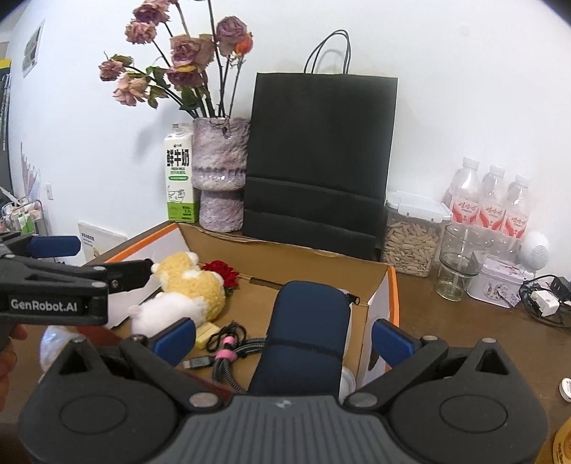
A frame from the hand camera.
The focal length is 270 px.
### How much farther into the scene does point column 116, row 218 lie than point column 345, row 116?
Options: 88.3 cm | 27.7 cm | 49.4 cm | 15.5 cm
49.4 cm

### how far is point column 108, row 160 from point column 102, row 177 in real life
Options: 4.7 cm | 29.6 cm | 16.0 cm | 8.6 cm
8.6 cm

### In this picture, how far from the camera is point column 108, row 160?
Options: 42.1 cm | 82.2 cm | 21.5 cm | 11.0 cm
82.2 cm

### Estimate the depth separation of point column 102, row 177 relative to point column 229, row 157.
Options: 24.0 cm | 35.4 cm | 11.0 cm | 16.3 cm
35.4 cm

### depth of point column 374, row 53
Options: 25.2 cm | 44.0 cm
44.0 cm

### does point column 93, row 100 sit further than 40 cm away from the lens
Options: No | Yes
Yes

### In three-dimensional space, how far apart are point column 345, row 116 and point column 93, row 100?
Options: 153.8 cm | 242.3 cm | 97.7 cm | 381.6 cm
97.7 cm

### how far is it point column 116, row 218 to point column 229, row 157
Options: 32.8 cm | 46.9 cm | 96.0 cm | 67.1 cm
67.1 cm

